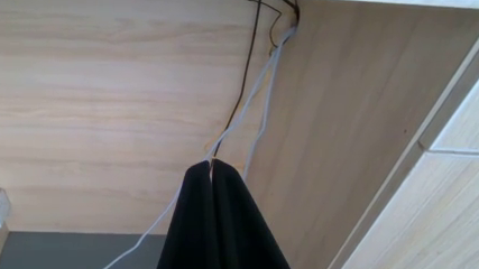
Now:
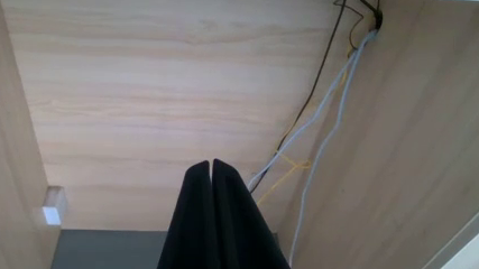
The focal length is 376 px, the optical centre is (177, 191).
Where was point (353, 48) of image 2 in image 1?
[274, 46]
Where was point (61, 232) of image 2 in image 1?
[8, 234]
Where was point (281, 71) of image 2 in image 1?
[207, 70]
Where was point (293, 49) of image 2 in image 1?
[216, 47]
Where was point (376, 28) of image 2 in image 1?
[295, 25]
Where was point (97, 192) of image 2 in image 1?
[39, 194]
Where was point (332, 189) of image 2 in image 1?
[264, 194]
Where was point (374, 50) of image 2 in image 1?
[293, 48]
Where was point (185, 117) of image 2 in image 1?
[116, 118]
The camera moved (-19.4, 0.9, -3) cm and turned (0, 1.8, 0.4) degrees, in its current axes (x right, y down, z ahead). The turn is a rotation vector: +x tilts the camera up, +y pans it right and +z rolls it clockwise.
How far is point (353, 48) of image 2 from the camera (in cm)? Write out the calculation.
Same point in image 1: (274, 46)
Lens distortion: small
With the camera's turn undone = (274, 46) rotated by (0, -1.8, -0.4) degrees = (260, 46)
Disparity in x = 260 - 353 = -93 px
Pixels from centre = 260 - 177 = 83 px
Depth = (focal length * move right - pixels from centre * move ahead) / disparity = (376 * (-19.4) - 83 * (-3)) / (-93) = (-7294.4 - (-249)) / (-93) = -7045.4 / (-93) = 75.8 cm
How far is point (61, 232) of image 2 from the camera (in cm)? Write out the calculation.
Same point in image 1: (8, 234)
Lens distortion: small
With the camera's turn undone = (8, 234) rotated by (0, -1.8, -0.4) degrees = (-6, 236)
Disparity in x = -6 - 61 = -67 px
Pixels from centre = -6 - 177 = -183 px
Depth = (focal length * move right - pixels from centre * move ahead) / disparity = (376 * (-19.4) - (-183) * (-3)) / (-67) = (-7294.4 - 549) / (-67) = -7843.4 / (-67) = 117.1 cm
